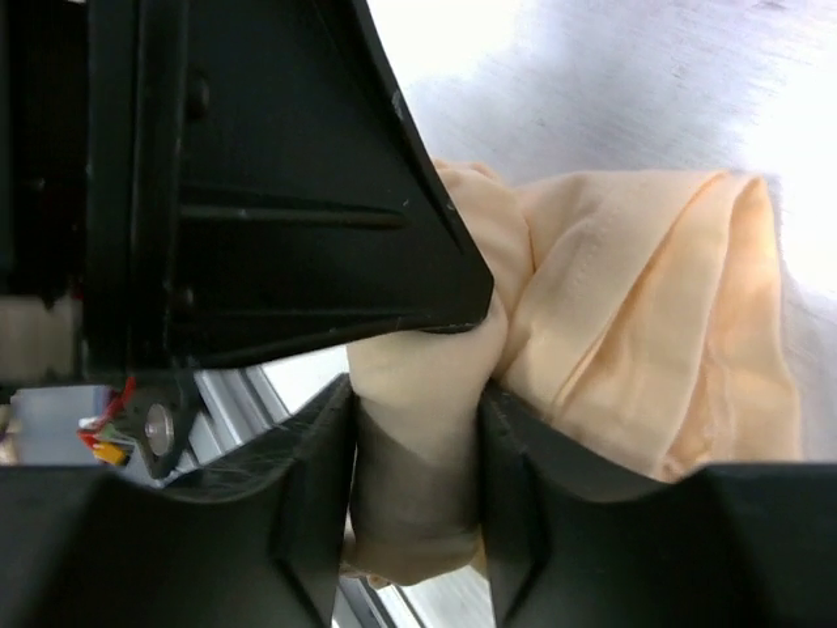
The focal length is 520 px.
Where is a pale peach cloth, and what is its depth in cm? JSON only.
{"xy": [632, 323], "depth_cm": 11.4}
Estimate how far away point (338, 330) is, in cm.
9.4
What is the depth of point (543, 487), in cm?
6.7
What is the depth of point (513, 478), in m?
0.083
